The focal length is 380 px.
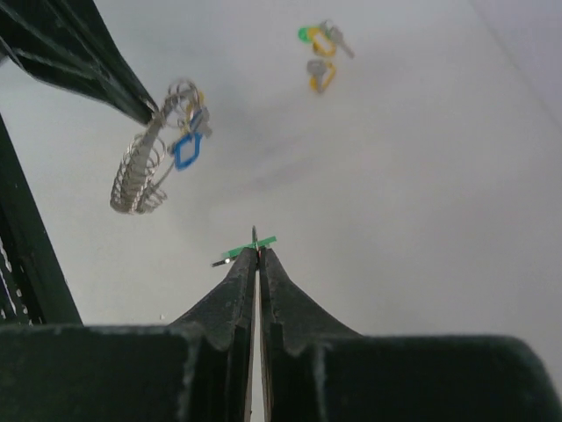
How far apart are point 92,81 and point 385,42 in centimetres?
46.5

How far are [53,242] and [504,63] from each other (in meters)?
0.676

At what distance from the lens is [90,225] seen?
1.264ft

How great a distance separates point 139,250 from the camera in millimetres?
391

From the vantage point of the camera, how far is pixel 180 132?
0.797ft

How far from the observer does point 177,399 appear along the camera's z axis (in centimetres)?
2.9

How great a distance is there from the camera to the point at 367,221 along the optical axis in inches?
18.35

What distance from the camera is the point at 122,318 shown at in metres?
0.368

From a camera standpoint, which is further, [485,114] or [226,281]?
[485,114]

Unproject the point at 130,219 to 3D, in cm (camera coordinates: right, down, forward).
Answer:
(-16.2, 0.9, 39.8)

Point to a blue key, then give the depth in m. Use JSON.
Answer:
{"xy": [187, 149], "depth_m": 0.265}

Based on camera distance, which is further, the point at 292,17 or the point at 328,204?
the point at 292,17

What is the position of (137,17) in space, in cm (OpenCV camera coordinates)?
(-18.4, -24.7, 47.0)

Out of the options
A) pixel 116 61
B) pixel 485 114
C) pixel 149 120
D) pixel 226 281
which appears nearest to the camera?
pixel 226 281

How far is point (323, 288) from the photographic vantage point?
42.8cm

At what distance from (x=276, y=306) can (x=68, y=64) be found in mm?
191

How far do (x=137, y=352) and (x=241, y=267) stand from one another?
89 millimetres

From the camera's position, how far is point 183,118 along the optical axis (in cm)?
23.9
